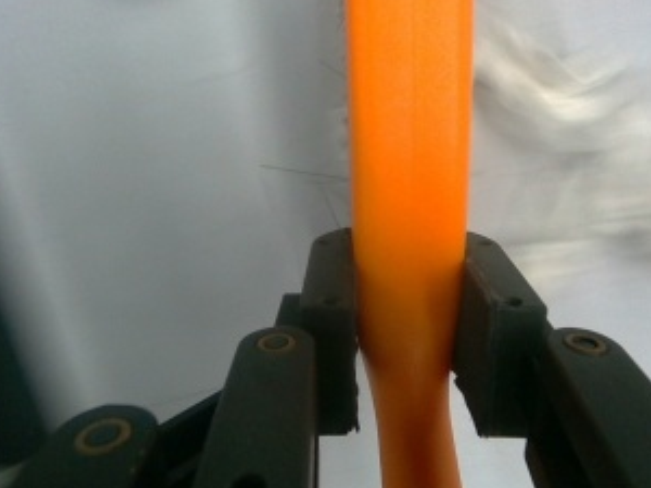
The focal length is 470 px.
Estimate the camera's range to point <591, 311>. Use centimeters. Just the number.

16.1

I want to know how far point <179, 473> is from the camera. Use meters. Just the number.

0.064

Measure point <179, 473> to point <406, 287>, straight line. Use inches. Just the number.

1.8

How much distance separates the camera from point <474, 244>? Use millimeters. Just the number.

98

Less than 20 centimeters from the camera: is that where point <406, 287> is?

yes

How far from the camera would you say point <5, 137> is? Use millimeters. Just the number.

158

